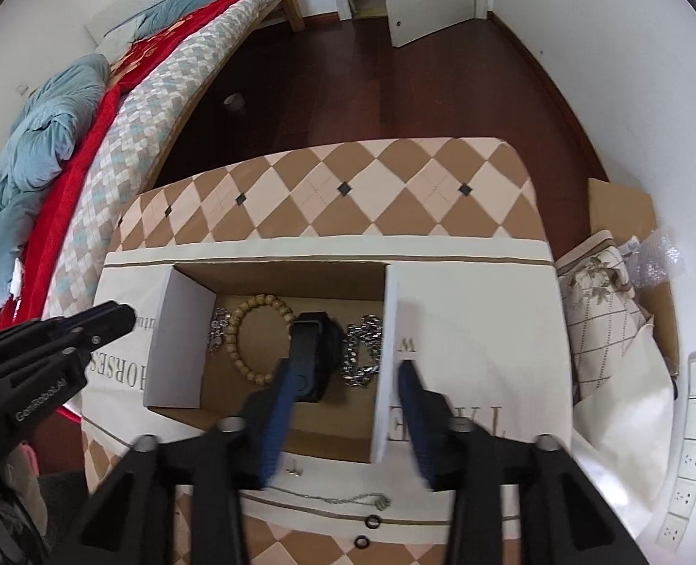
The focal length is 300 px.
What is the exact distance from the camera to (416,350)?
22.7 centimetres

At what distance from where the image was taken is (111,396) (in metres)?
0.264

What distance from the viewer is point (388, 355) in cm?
16.3

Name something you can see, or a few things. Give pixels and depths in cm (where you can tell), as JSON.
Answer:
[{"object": "black watch", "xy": [324, 344], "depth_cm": 20.4}, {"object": "open cardboard box", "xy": [183, 349], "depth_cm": 22.7}, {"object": "wooden bead bracelet", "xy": [256, 339]}]

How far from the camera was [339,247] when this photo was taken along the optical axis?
27.0 cm

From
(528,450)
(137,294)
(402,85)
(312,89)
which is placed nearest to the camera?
(528,450)

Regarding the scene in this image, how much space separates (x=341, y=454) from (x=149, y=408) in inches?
5.84

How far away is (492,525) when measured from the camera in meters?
0.038

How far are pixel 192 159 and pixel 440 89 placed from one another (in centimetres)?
104.8

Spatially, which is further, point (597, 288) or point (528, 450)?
point (597, 288)

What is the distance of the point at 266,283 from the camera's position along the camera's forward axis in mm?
236

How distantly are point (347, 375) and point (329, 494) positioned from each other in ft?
0.339

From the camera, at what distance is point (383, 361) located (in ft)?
0.529

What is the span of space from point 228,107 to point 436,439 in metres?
1.441

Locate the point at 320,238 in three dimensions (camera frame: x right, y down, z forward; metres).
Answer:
(-0.026, -0.042, 0.278)

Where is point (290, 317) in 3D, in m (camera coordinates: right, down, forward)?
(-0.049, 0.029, 0.249)

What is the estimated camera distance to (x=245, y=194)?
12.48 inches

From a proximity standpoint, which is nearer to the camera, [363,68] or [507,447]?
[507,447]
